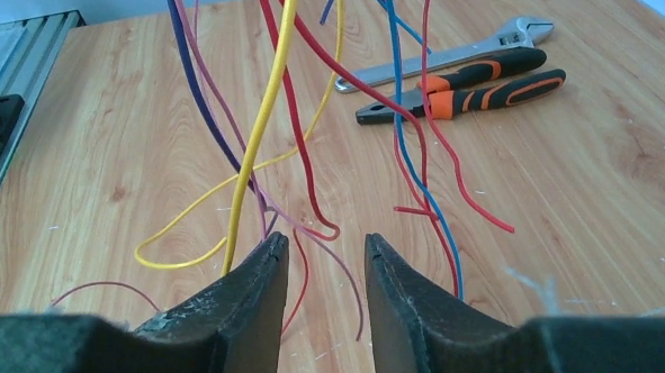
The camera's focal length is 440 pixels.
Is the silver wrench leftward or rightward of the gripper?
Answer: Right.
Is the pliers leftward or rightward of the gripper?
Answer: Right.
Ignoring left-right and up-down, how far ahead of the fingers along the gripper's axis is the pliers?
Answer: Roughly 23.0 cm.
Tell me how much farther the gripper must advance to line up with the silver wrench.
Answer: Roughly 34.2 cm.
